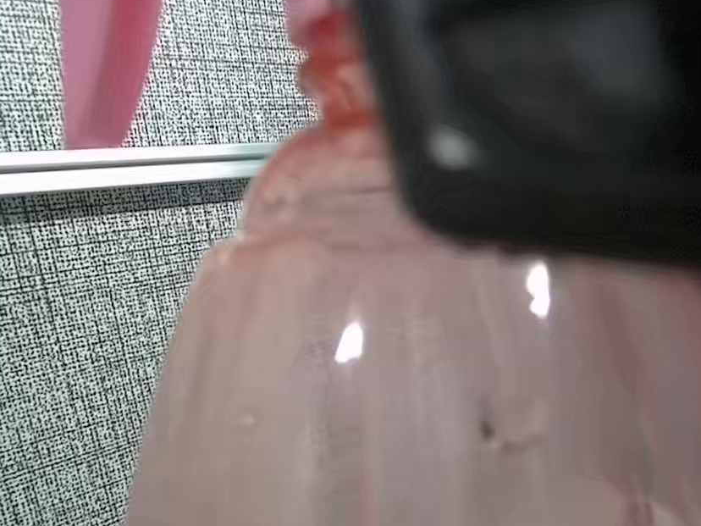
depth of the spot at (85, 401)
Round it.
I'd estimate 21in.
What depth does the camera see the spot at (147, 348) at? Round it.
Looks like 22in.
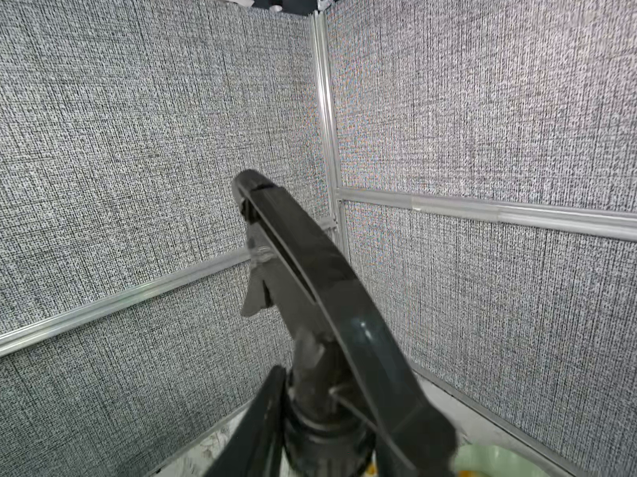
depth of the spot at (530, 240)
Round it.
I'd estimate 19in.
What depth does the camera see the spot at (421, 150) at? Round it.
Looks like 24in.
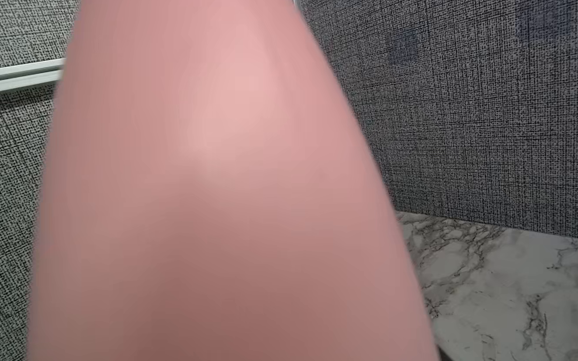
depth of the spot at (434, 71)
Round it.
I'd estimate 24in.
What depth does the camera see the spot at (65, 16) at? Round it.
Looks like 17in.
